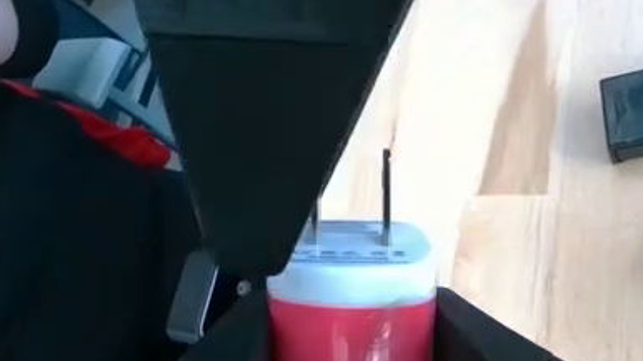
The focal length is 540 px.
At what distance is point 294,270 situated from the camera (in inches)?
3.51

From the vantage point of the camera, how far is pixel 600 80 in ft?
0.784

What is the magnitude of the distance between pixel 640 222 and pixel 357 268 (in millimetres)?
181

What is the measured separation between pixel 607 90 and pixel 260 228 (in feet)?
0.688

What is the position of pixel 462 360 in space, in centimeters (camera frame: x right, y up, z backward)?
(2.1, -2.7, -8.1)

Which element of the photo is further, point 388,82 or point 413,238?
point 388,82

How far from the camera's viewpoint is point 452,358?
0.276 feet

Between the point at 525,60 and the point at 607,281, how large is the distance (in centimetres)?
12.1

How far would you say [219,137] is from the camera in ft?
0.226

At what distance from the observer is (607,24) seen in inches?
10.47

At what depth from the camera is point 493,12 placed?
305 mm

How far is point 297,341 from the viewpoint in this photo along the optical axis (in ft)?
0.296

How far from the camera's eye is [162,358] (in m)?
0.591

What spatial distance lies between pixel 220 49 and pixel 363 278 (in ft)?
0.143

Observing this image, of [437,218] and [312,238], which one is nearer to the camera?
[312,238]

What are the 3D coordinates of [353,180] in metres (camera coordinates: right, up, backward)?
(0.018, 0.000, -0.308)

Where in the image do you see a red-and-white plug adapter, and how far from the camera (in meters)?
[353,341], 0.088 meters

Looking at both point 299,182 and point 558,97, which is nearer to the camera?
point 299,182
